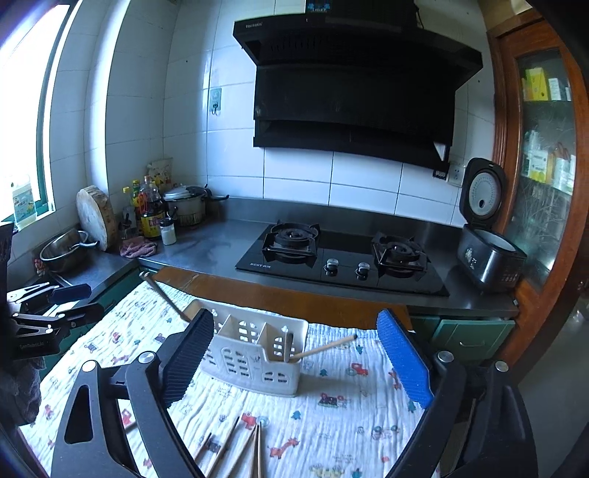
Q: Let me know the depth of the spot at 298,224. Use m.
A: 0.981 m
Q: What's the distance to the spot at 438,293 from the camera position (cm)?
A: 64.5 cm
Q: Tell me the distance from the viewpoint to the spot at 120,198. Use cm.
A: 86.2 cm
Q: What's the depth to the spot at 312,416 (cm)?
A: 30.2 cm
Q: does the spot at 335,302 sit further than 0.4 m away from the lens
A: yes
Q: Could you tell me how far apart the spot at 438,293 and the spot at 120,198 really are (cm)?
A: 142.4 cm
